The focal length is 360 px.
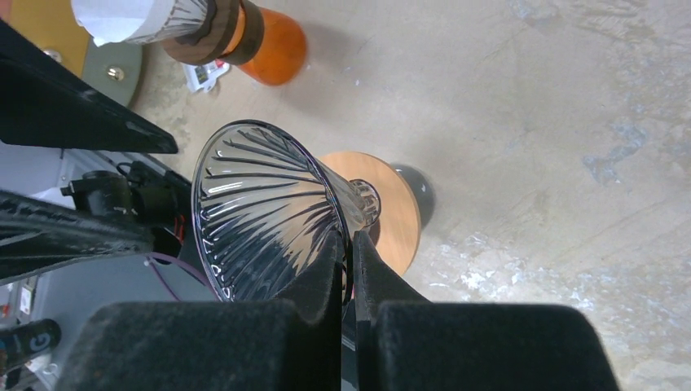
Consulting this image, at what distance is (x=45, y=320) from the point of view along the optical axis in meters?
0.715

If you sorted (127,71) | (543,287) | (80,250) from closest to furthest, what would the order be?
1. (80,250)
2. (543,287)
3. (127,71)

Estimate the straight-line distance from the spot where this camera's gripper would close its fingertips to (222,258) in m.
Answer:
0.085

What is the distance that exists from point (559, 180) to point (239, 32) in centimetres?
34.9

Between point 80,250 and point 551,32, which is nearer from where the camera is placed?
point 80,250

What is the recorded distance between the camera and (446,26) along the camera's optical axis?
37.7cm

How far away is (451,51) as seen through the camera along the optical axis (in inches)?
14.85

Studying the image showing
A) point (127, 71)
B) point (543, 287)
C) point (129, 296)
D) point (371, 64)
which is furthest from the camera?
point (129, 296)

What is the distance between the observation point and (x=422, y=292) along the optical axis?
414 millimetres

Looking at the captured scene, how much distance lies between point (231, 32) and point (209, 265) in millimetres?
237

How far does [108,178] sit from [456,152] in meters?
0.421

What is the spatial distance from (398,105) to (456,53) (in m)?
0.082

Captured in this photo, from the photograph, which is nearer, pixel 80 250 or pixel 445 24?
pixel 80 250

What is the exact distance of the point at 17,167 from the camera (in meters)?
0.623

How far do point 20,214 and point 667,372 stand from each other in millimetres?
480

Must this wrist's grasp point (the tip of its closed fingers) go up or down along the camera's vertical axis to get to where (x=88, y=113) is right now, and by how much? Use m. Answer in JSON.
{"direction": "up", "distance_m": 0.054}

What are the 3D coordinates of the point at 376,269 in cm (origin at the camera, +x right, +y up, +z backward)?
(0.7, -1.9, -9.9)

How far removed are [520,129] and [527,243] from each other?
0.385 ft

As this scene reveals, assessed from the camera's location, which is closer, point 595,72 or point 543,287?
point 595,72

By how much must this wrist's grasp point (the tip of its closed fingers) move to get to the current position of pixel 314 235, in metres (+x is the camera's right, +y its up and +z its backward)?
(-0.019, -0.004, -0.046)

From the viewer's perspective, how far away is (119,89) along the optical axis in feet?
1.736

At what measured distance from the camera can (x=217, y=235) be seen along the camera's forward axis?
196 mm

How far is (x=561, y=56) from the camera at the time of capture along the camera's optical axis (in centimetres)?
33.7

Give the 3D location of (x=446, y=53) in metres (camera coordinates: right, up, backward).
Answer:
(0.101, 0.159, -0.379)

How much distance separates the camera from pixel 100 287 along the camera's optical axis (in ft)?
2.152

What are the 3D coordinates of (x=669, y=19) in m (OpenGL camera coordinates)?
(0.274, 0.158, -0.303)

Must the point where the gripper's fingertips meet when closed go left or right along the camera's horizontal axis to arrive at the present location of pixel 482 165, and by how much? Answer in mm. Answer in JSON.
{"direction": "right", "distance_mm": 140}
